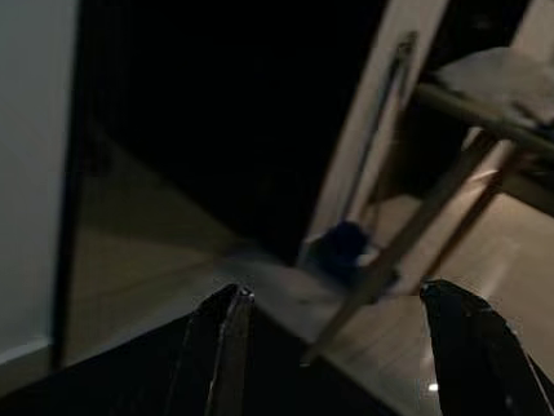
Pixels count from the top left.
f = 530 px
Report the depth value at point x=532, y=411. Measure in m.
0.069 metres
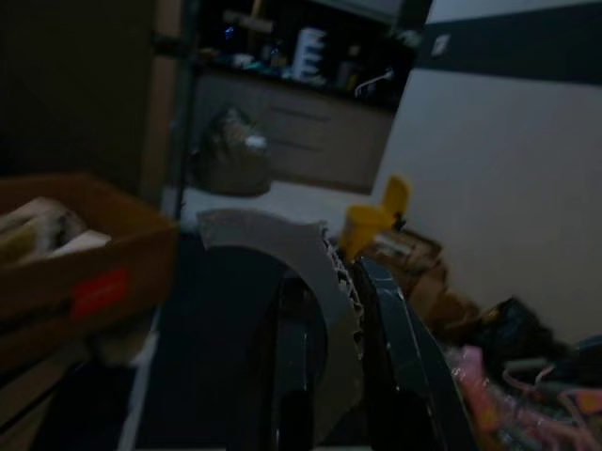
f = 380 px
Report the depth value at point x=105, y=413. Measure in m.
0.903 metres
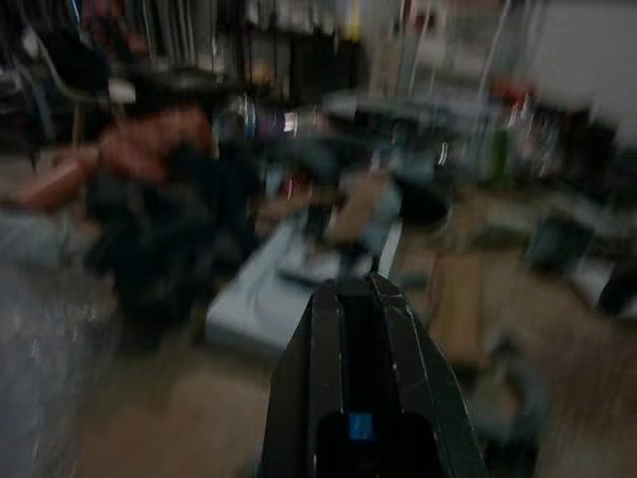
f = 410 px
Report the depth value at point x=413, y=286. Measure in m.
0.346 metres
